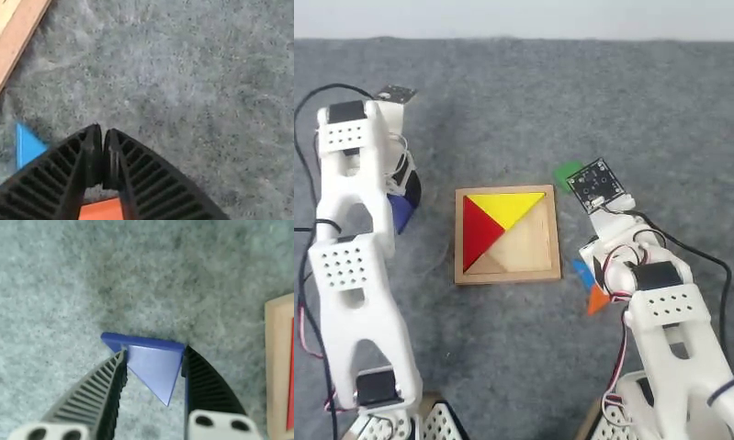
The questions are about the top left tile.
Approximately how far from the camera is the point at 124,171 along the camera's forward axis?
0.11 metres

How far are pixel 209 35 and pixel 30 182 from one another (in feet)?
0.39

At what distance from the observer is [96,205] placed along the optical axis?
6.56 inches

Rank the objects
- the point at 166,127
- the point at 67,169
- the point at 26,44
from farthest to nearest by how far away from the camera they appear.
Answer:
the point at 166,127, the point at 26,44, the point at 67,169

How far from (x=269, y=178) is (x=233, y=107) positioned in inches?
1.49

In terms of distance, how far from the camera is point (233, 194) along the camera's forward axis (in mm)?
188

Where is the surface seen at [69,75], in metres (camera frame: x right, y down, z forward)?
(-0.034, -0.015, 0.169)

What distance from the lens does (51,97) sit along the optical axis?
16.7 cm

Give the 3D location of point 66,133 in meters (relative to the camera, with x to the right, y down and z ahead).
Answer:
(-0.035, 0.010, 0.168)

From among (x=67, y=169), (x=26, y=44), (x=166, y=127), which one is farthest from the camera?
(x=166, y=127)

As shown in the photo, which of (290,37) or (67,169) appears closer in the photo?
(67,169)

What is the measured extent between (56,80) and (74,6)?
0.114ft

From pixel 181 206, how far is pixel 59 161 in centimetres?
3.8

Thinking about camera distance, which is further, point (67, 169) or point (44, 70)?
point (44, 70)

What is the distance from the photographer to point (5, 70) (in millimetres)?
153

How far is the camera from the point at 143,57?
0.18m

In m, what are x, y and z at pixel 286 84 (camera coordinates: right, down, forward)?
(0.068, -0.013, 0.197)

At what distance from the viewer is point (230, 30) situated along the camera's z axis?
0.19 m

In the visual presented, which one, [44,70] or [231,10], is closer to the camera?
[44,70]

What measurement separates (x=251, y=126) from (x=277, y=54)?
3.9 cm

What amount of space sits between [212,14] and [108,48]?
55 mm

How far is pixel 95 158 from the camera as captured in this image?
121 mm

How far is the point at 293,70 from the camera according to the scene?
19.9 cm
